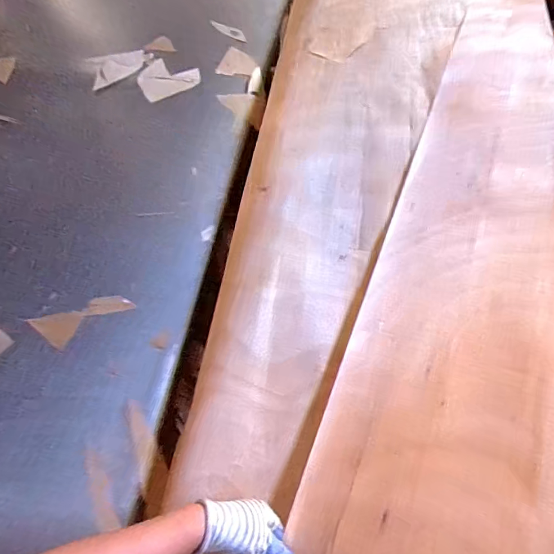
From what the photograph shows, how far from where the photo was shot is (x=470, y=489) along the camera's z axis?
0.452 meters

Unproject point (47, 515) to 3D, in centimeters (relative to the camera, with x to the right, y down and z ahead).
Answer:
(-41.6, 43.2, 72.3)

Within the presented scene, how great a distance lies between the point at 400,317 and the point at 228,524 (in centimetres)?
37.8

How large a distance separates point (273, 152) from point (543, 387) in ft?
2.261

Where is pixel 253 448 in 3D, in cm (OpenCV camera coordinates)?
(-3.5, 25.1, 58.1)

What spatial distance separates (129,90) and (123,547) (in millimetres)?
1265

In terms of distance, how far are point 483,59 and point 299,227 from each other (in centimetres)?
64.8

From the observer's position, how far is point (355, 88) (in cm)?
98.8

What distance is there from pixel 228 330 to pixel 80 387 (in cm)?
32.8

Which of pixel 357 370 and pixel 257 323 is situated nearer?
pixel 357 370

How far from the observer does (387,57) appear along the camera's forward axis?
3.437 feet

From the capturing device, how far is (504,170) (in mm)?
729

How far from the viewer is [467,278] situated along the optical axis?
633 millimetres

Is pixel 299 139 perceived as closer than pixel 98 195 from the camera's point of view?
No

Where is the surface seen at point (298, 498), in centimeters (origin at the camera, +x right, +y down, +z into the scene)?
(2.8, 29.1, 52.3)

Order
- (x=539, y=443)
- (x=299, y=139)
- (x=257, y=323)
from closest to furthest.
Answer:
1. (x=539, y=443)
2. (x=257, y=323)
3. (x=299, y=139)

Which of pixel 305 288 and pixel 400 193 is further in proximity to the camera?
pixel 400 193

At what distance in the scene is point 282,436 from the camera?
0.593m

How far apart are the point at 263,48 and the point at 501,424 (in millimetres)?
1955

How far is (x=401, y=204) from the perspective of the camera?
76.6 centimetres

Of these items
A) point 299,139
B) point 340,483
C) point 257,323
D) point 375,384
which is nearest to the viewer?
point 340,483

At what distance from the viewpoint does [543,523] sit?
0.397 m

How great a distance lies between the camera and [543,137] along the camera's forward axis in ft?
2.419
